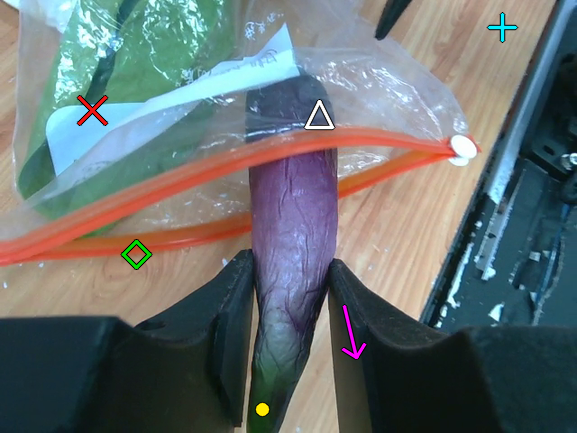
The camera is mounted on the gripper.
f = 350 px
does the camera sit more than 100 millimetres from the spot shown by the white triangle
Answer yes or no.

yes

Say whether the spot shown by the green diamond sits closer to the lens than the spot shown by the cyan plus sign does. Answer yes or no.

yes

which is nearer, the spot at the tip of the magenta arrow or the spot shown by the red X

spot at the tip of the magenta arrow

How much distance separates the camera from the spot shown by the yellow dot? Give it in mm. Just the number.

114

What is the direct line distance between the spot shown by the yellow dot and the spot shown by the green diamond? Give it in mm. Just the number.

120

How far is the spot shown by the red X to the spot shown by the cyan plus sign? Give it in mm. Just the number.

340

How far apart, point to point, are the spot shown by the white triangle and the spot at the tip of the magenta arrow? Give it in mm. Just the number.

102

